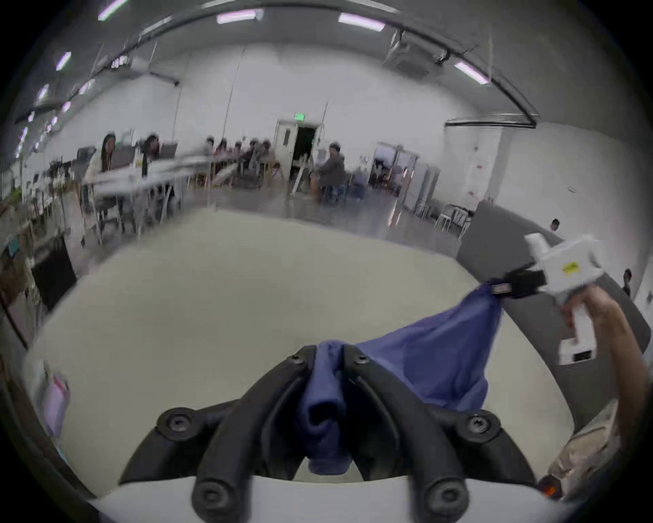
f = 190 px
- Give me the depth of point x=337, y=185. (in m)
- Around 3.860m.
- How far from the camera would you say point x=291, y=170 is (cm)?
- Around 638.0cm.
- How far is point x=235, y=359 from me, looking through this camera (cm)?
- Around 36.5cm.
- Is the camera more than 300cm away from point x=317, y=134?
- Yep.
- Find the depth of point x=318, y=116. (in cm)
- Around 534.0cm.
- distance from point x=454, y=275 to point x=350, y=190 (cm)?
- Around 541.2cm.
